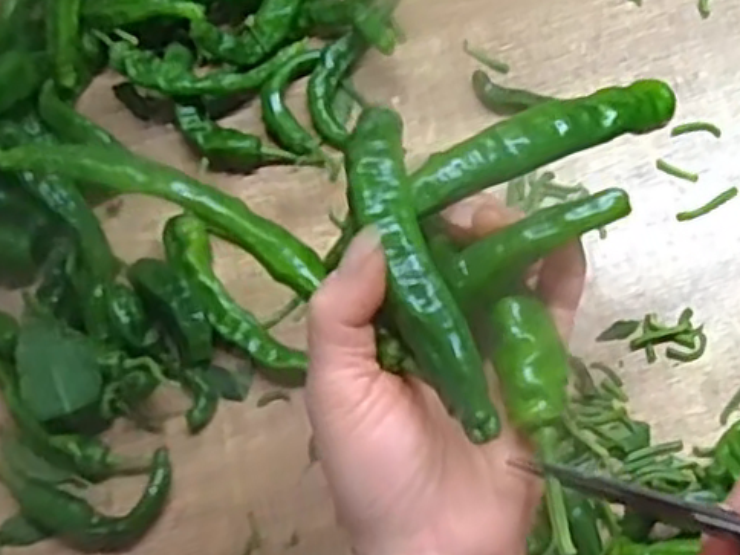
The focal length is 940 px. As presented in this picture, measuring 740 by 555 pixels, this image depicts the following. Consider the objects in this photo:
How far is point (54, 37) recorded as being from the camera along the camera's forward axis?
0.628 m

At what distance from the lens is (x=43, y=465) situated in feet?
1.928

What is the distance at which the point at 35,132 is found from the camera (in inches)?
25.29

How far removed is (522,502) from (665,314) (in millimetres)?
261

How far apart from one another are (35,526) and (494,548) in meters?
0.350

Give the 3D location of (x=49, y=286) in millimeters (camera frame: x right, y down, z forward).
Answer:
(-173, 3, 566)

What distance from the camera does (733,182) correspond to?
1.761ft

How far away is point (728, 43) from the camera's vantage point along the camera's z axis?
565 millimetres

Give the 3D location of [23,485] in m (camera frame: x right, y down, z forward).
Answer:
(-0.188, 0.114, 0.582)

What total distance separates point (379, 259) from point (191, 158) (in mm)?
355

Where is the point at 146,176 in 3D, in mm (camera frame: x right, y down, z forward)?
(-71, -34, 321)

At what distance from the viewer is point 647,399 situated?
1.700 ft

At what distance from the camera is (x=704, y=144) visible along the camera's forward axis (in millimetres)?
549

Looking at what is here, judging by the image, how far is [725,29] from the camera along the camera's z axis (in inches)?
22.38

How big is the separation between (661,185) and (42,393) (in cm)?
36.9

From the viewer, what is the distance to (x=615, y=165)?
56.0 cm
